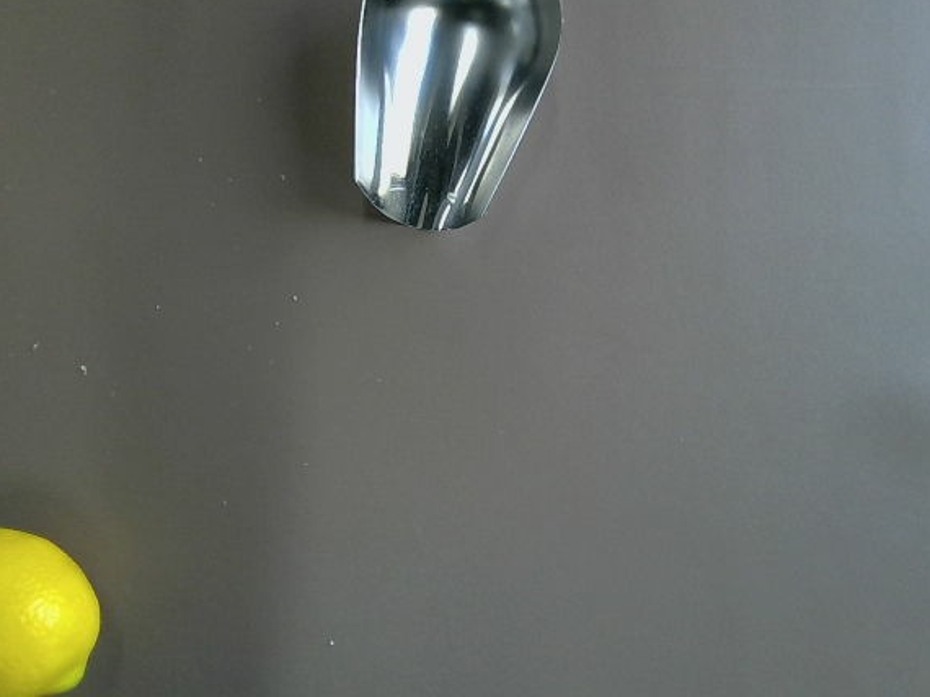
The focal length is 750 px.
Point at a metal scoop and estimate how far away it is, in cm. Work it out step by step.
Location: (451, 69)
Opposite edges: (356, 70), (550, 74)
Apparent size = sqrt((550 - 356)^2 + (74 - 70)^2) = 194 px
Physical size ≈ 9.5 cm
Depth = focal length * physical size / apparent size = 750 * 9.5 / 194 = 36.7 cm
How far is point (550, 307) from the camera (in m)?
0.401
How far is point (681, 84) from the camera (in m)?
0.407
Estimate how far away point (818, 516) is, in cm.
40.8
